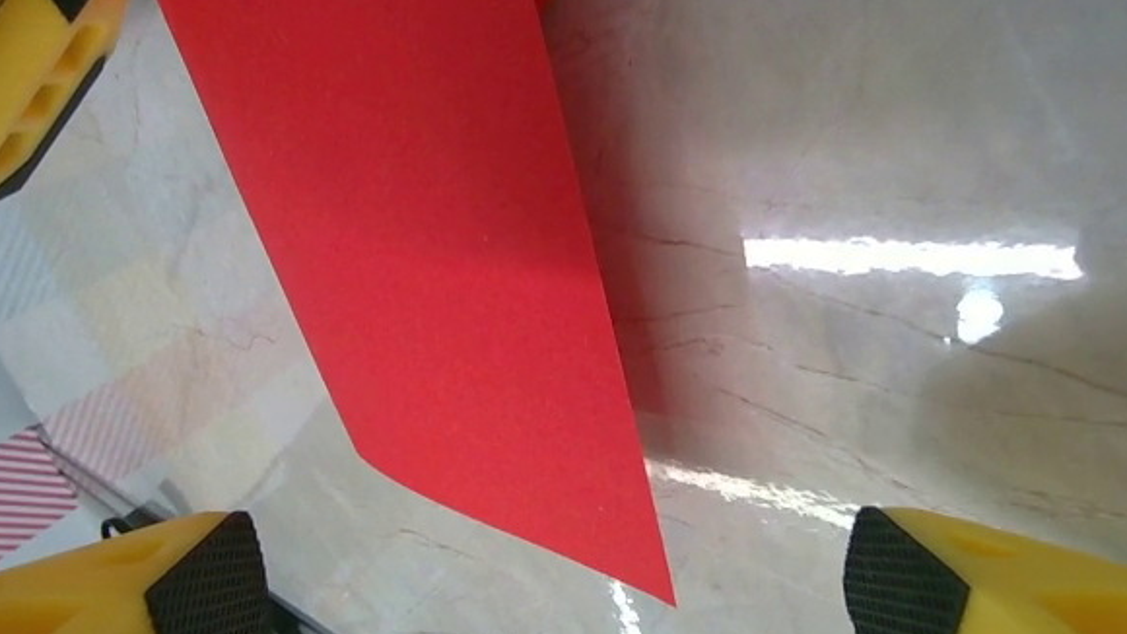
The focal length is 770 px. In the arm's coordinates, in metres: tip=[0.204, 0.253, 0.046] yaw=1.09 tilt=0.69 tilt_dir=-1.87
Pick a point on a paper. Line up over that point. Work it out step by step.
Paper: at (395, 181)
Going straight down, the gripper lands at: (704, 383)
Error right in the picture ~ -0.055 m
Error up in the picture ~ 0.021 m
Picture right, in the arm's axes = (cos(yaw), sin(yaw)) = (cos(1.09), sin(1.09)) = (0.462, 0.887)
Picture up, in the arm's axes = (-sin(yaw), cos(yaw)) = (-0.887, 0.462)
Move = error right * picture right + error up * picture up = -0.055 * (0.462, 0.887) + 0.021 * (-0.887, 0.462) = (-0.044, -0.039) m
Target = tip + move = (0.204, 0.253) + (-0.044, -0.039) = (0.160, 0.214) m
Distance to move = sqrt((-0.044)**2 + (-0.039)**2) = 0.059 m
Already lined up (within 0.02 m)? 0.059 >= 0.02, so no
